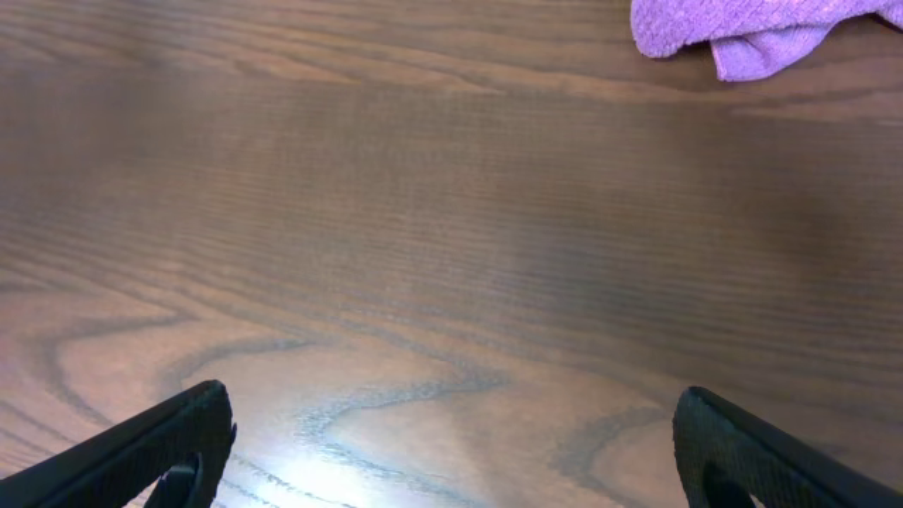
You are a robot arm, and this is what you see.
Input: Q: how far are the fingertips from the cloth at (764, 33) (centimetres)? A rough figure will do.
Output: 30
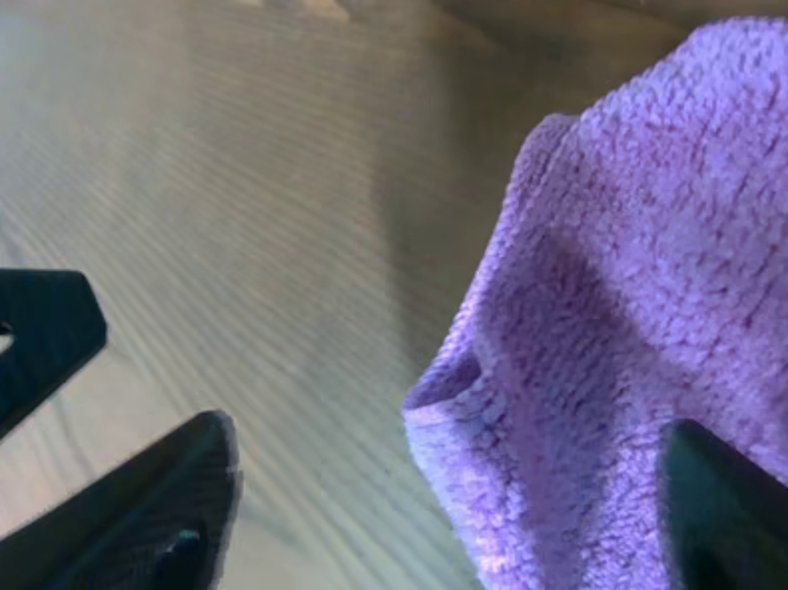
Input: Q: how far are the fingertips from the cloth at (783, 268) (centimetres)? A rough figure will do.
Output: 6
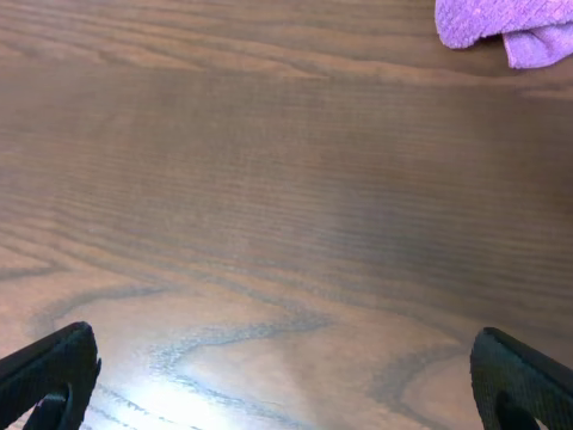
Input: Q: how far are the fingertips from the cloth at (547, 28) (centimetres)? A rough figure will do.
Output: 29
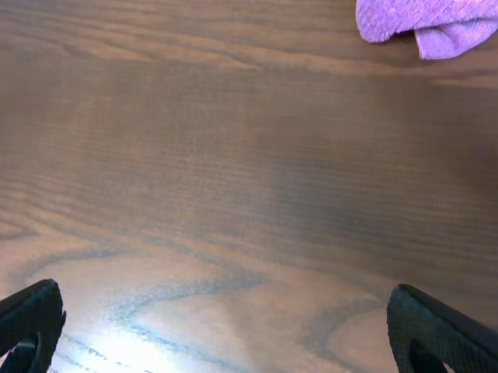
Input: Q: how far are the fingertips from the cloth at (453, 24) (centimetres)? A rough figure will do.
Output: 29
